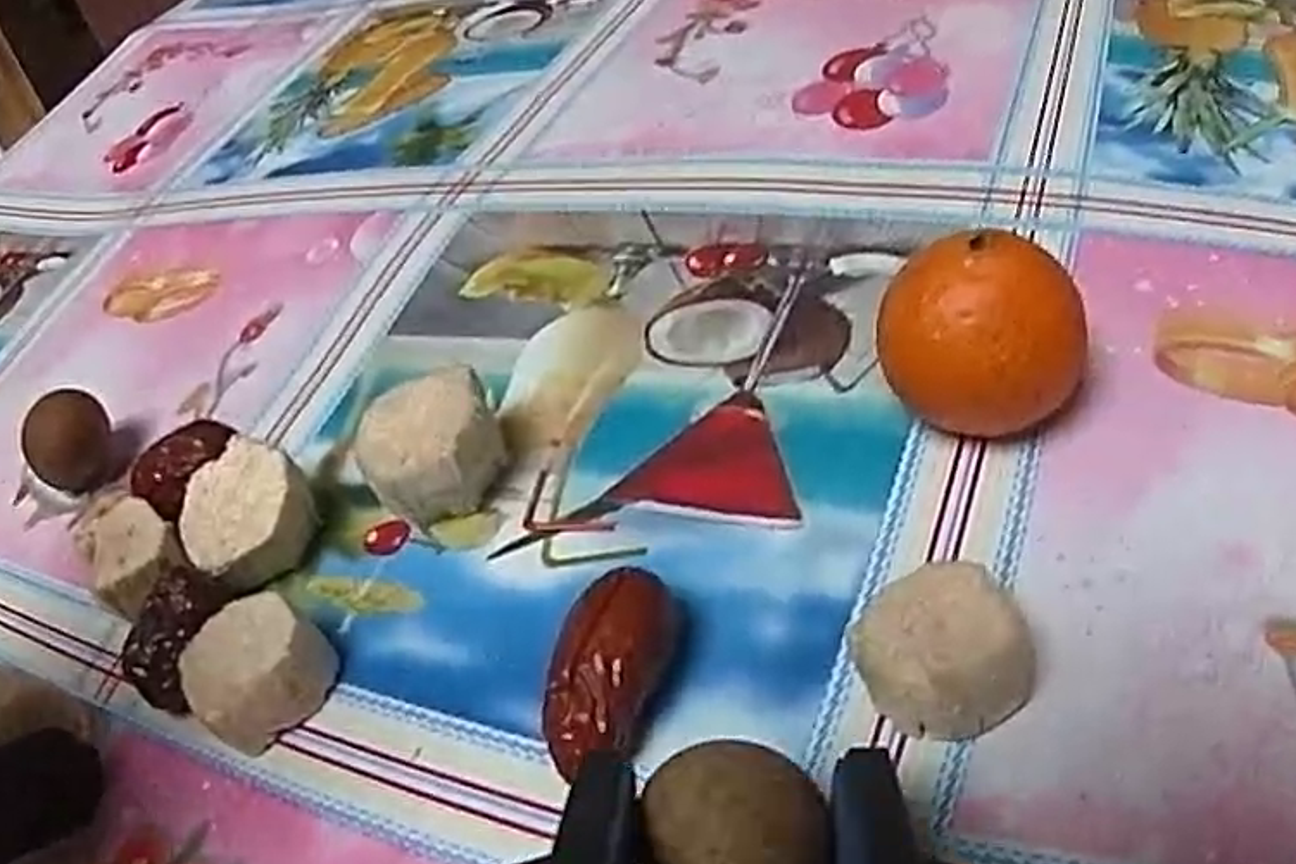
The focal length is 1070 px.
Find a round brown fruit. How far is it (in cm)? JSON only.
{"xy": [732, 833], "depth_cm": 11.0}
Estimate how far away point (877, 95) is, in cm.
24.9
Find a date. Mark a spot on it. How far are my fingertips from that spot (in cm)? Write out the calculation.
Where the fingertips would meet: at (734, 812), depth ≈ 12.9 cm
Date: at (615, 666), depth ≈ 14.5 cm
Forward = object depth - fingertip depth = 14.5 - 12.9 = 1.6 cm
Right of the fingertips ≈ -1.6 cm
Down from the fingertips ≈ -1.6 cm
Distance = sqrt(forward^2 + right^2 + down^2) = sqrt(1.6^2 + (-1.6)^2 + (-1.6)^2) = 2.8 cm
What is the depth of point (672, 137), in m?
0.256
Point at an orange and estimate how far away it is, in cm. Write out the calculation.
Pixel: (984, 331)
Edge pixels: (875, 336), (1088, 336)
Size in pixels = 1088 - 875 = 213 px
Real size ≈ 3.3 cm
Depth = focal length * real size / size in pixels = 1070 * 3.3 / 213 = 16.6 cm
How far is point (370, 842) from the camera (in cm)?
14.8
